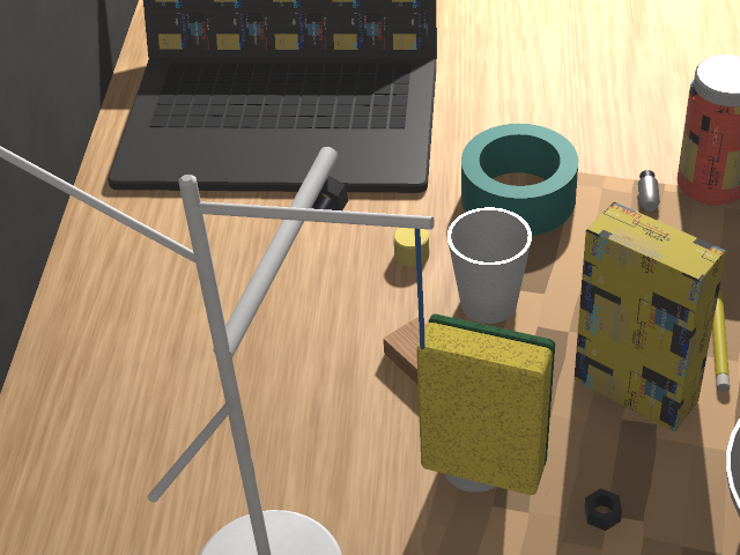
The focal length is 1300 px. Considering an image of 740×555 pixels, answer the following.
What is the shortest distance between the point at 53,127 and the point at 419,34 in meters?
0.402

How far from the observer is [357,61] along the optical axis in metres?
1.407

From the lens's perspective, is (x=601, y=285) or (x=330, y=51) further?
(x=330, y=51)

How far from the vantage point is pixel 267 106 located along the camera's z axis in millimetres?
1357

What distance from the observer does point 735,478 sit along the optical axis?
95.7cm

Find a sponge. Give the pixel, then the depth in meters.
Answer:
(485, 402), 0.731 meters

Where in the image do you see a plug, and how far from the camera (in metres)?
(649, 191), 1.219 metres

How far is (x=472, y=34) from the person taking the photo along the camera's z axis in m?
1.453

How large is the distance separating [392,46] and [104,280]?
1.372 feet

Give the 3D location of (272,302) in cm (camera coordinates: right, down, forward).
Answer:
(-8.8, 2.2, 117.1)

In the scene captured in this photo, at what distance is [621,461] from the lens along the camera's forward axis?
40.23 inches

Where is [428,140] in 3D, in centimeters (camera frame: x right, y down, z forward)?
(5.9, -13.8, 130.4)

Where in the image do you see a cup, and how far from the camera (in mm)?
(489, 243), 1141 mm

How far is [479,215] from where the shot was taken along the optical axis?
1122 mm

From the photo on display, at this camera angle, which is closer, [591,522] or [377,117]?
[591,522]

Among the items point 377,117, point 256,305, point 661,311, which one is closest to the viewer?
point 256,305

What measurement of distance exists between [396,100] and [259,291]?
22.92 inches

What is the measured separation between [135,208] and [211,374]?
23.7 cm

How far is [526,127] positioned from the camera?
4.105 ft

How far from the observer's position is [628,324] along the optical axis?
3.270 feet
